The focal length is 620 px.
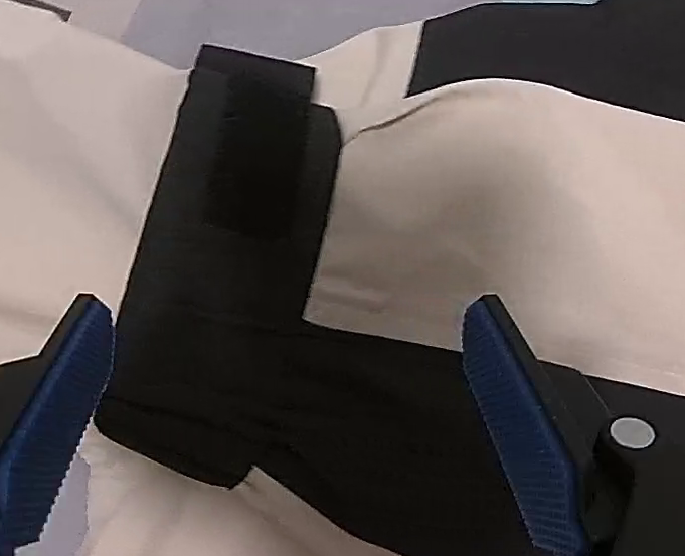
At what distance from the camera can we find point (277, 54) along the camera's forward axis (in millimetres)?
232

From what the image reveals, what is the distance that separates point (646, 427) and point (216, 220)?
132mm

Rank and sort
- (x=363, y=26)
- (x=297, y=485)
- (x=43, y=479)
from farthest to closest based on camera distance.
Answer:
(x=363, y=26) → (x=297, y=485) → (x=43, y=479)

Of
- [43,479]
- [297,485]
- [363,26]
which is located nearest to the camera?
[43,479]

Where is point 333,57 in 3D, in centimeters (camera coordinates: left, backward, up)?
(0.3, -21.0, 7.7)

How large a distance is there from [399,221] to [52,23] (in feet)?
0.450

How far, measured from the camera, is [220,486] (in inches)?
6.96

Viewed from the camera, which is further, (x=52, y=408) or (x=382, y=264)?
(x=382, y=264)

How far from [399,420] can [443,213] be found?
6.1cm

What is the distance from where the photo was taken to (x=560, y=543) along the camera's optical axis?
0.076 metres

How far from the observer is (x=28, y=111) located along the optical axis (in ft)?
0.637

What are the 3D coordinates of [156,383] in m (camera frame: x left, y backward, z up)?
(0.054, -0.178, -0.033)

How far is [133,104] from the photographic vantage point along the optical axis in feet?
0.607

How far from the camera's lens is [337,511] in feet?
0.580

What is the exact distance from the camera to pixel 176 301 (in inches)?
7.13

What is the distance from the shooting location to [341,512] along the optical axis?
17.7cm

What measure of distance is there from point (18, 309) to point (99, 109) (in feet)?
0.247

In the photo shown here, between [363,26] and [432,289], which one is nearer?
[432,289]

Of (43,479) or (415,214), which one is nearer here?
(43,479)

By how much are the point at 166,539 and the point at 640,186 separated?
0.188 m

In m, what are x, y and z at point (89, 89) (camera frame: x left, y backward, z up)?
(0.084, -0.186, 0.060)

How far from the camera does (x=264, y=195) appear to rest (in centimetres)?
17.8

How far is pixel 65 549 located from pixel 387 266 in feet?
0.516
